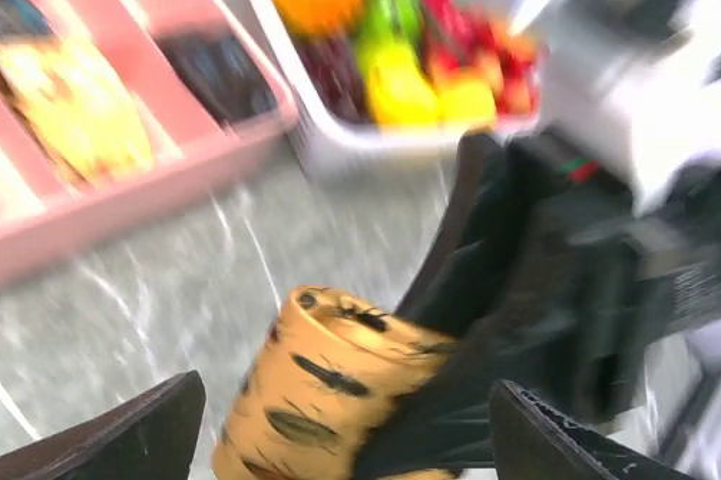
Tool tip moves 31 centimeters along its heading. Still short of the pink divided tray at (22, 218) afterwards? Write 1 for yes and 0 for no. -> 0
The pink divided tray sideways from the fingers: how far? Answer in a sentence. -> Seen from the wrist camera, the pink divided tray is offset from the fingertips by 18.6 centimeters to the left.
